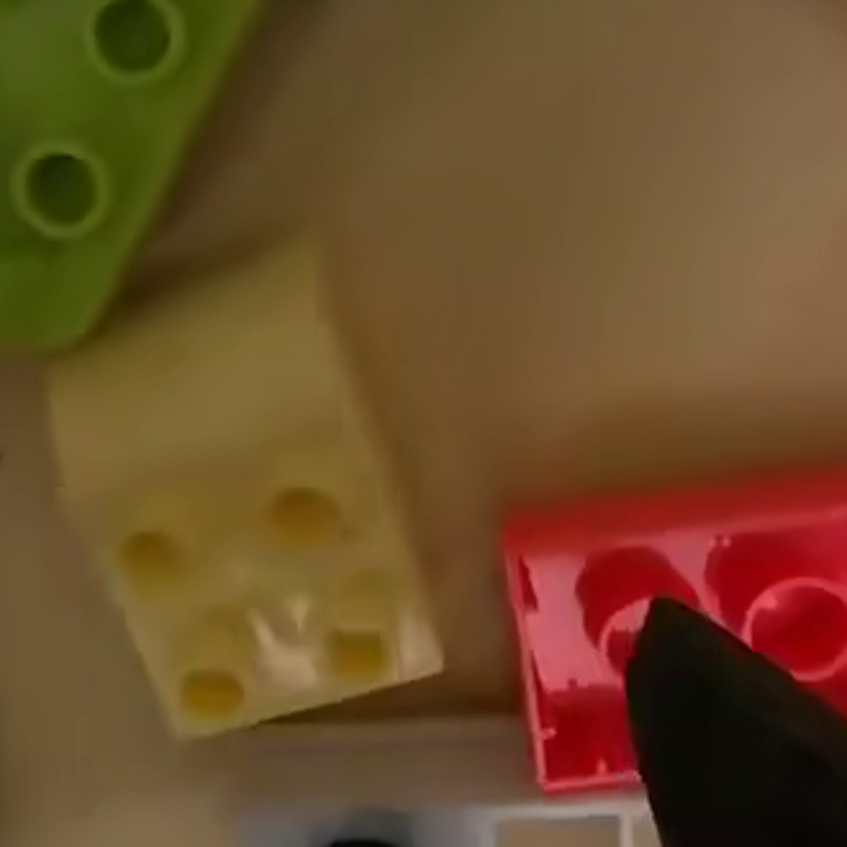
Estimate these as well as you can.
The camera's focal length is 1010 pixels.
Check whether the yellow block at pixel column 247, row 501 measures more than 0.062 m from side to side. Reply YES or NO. NO
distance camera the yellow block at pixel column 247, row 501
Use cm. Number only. 10.9
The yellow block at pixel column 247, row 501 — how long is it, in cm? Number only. 5.1
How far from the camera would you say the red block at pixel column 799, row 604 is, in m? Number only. 0.111
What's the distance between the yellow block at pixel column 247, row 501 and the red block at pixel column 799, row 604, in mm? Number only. 63
